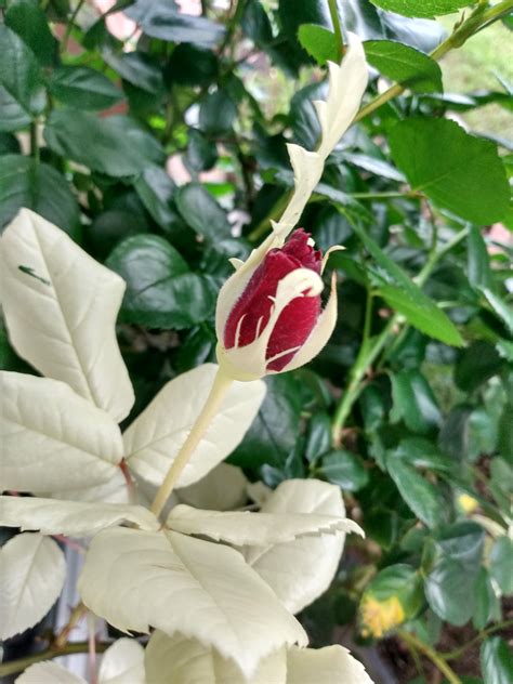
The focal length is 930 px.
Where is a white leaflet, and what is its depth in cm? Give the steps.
Position in the image: (185, 593)
Endpoints: (86, 558), (304, 636)
Span in pixels = √((304 − 86)² + (636 − 558)²) = 232 px
Actual span ≈ 4.6 cm
Distance from the camera = focal length × actual span / span in pixels = 930 × 4.6 / 232 = 18.4 cm
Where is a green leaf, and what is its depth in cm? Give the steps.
Position in the image: (410, 297)
Endpoints: (353, 223), (455, 345)
Span in pixels = √((455 − 353)² + (345 − 223)²) = 159 px
Actual span ≈ 4.6 cm
Distance from the camera = focal length × actual span / span in pixels = 930 × 4.6 / 159 = 26.9 cm
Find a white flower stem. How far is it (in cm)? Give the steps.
Position in the image: (193, 439)
Endpoints: (154, 512), (226, 376)
Span in pixels = √((226 − 154)² + (512 − 376)²) = 154 px
Actual span ≈ 3.5 cm
Distance from the camera = focal length × actual span / span in pixels = 930 × 3.5 / 154 = 21.1 cm
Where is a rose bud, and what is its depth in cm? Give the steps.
Position in the image: (274, 310)
Endpoints: (239, 379), (308, 234)
Span in pixels = √((308 − 239)² + (379 − 234)²) = 161 px
Actual span ≈ 3.1 cm
Distance from the camera = focal length × actual span / span in pixels = 930 × 3.1 / 161 = 17.9 cm
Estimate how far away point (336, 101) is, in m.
0.170
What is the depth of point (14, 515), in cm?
19.2
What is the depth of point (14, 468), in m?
0.224
